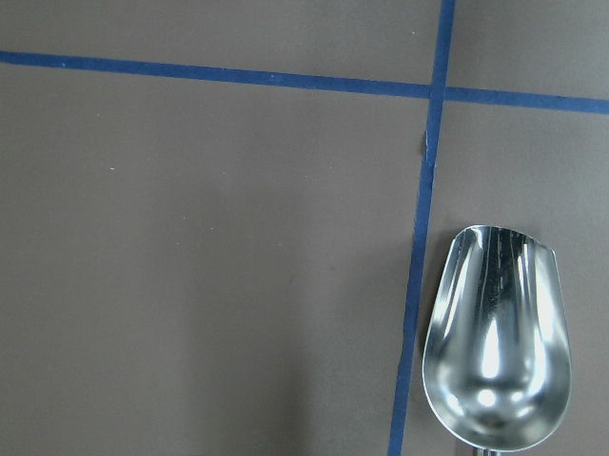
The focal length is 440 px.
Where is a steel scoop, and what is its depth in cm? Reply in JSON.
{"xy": [498, 356], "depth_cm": 31.0}
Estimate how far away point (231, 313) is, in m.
0.34
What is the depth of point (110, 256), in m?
0.34
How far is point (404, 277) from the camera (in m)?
0.33
